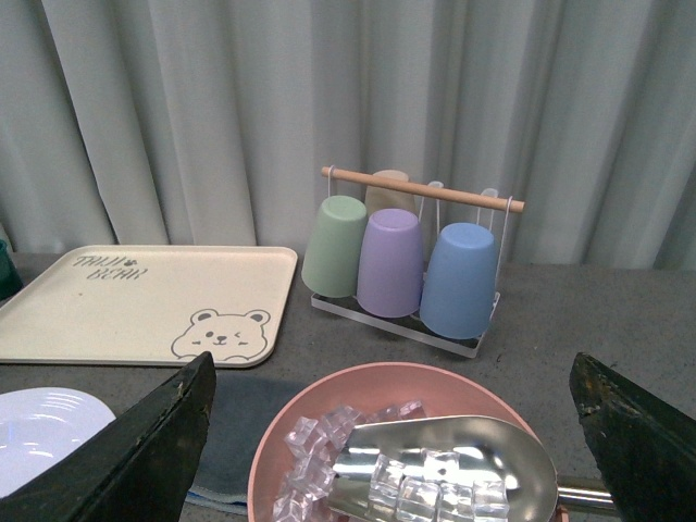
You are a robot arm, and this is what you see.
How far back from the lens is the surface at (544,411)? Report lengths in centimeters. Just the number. 44.3
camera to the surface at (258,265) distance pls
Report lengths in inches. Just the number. 27.1
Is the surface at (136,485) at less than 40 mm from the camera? No.
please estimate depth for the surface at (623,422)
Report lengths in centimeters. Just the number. 8.2
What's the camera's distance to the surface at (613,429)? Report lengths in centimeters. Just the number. 8.5
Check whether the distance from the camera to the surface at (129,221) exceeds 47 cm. Yes.
